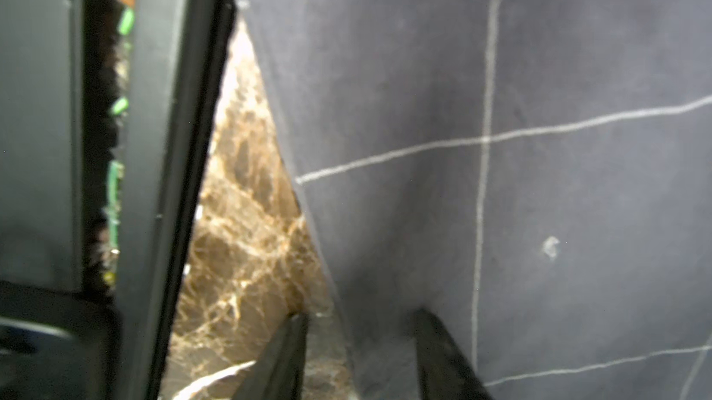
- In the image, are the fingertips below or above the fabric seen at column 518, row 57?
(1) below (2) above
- (1) below
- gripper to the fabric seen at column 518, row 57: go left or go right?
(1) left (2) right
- (2) right
